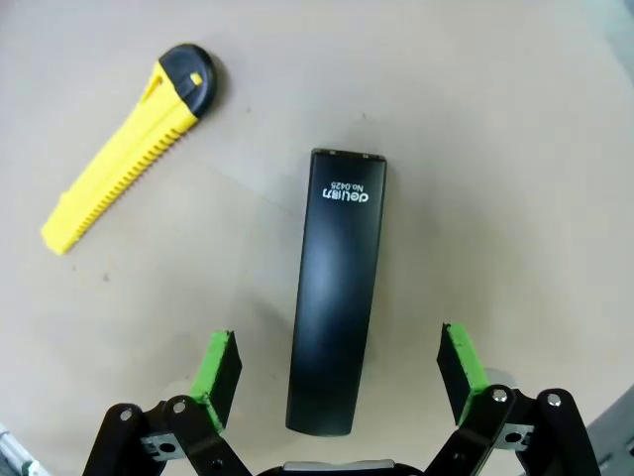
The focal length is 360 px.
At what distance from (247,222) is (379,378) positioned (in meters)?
0.106

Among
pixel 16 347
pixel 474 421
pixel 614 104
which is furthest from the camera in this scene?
pixel 16 347

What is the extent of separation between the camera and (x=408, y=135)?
5.93 inches

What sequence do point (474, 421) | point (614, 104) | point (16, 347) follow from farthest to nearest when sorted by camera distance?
point (16, 347) > point (614, 104) > point (474, 421)

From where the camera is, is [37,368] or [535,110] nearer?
[535,110]

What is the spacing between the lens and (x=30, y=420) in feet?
0.753

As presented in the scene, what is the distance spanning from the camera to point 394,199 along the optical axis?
158mm

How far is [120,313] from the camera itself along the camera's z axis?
0.186m

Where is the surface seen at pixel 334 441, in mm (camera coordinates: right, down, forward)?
(10, 118, 195)

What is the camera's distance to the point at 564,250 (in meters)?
0.156

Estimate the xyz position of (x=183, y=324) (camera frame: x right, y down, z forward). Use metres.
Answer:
(-0.072, 0.043, 0.183)

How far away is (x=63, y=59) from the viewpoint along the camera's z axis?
151mm

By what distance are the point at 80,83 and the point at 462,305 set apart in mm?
234

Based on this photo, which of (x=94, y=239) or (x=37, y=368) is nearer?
(x=94, y=239)

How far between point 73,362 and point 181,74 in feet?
0.654

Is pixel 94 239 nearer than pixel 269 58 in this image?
No

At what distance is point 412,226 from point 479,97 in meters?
0.068

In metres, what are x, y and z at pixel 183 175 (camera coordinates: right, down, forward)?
(-0.064, -0.033, 0.163)

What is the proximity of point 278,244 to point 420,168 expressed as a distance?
0.073 metres

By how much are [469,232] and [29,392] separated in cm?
34.6

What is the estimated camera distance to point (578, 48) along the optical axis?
0.129 metres

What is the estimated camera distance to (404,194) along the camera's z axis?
0.516ft

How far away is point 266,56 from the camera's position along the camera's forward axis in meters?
0.147
